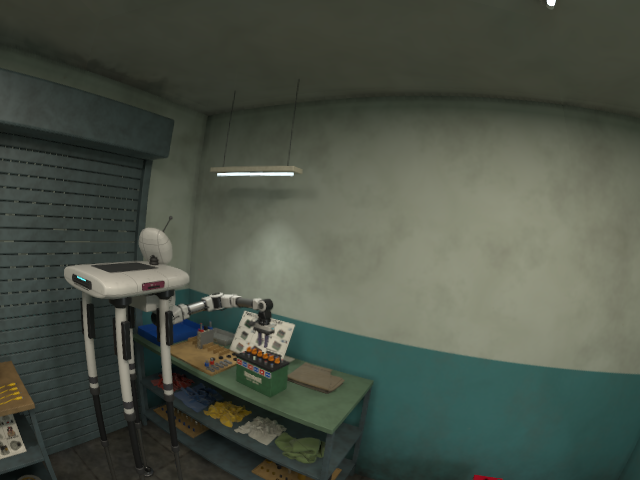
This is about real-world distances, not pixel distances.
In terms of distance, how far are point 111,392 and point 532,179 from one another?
3.12 meters

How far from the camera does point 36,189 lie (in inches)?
53.77

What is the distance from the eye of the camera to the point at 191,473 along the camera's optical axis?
5.555ft

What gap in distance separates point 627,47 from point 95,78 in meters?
2.84

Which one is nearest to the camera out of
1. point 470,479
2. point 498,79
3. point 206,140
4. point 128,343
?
point 128,343

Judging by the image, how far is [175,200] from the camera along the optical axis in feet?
7.87

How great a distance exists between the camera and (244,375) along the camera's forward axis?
165.6cm

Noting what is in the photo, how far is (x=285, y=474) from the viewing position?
1.72 m

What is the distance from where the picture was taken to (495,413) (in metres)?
1.55

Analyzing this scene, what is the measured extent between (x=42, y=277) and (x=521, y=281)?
9.076 feet

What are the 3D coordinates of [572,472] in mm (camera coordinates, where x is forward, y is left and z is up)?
(1255, -1630, -1501)

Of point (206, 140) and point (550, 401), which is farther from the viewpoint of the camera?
point (206, 140)

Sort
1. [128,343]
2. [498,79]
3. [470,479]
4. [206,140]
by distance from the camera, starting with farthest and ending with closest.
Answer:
[206,140]
[470,479]
[498,79]
[128,343]

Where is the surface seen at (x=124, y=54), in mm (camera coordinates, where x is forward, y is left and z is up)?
(1382, 1094, 1038)

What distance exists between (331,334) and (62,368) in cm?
184.7

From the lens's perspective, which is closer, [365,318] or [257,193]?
[365,318]

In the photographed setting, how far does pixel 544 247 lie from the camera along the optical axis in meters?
1.47

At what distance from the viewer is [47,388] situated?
1427 millimetres

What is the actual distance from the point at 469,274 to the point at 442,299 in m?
0.21

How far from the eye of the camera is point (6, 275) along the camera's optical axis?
1.22 meters

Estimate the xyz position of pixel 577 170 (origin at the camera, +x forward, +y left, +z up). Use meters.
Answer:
(1.375, -1.423, 0.384)

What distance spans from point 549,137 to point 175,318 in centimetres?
228.2

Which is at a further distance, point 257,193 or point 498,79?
point 257,193
